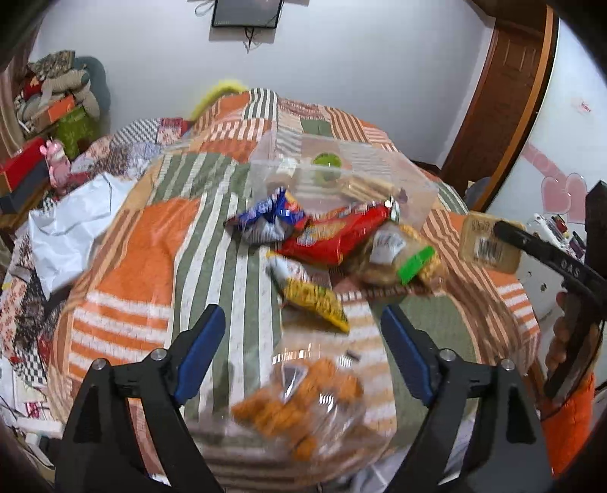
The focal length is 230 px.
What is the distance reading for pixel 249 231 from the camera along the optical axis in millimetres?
233

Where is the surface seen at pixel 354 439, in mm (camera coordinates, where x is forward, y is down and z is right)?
(122, 141, 36)

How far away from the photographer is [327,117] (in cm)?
73.0

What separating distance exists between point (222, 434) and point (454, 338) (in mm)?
224

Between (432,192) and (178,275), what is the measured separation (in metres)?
0.326

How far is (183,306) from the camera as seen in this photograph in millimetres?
182

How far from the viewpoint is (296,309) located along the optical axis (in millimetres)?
200

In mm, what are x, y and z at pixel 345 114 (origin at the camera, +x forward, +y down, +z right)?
(777, -494, 153)

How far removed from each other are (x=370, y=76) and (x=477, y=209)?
120.3 centimetres

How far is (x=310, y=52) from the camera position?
1.151 metres

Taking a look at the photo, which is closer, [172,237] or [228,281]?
[228,281]

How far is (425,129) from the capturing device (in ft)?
5.902

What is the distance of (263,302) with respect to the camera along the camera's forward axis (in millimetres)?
201

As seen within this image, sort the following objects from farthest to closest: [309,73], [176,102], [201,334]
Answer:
[309,73] → [176,102] → [201,334]

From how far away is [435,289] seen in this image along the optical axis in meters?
0.236

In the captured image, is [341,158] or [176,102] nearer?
[341,158]

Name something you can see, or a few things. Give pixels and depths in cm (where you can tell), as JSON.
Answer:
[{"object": "blue bag", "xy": [269, 216], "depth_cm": 23.8}, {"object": "red bag", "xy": [342, 235], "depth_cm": 19.9}, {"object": "green-labelled bag", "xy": [402, 254], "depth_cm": 18.3}, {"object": "yellow packet", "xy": [315, 300], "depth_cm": 17.8}, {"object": "wooden door", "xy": [501, 95]}]

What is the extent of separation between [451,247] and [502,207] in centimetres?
116.2
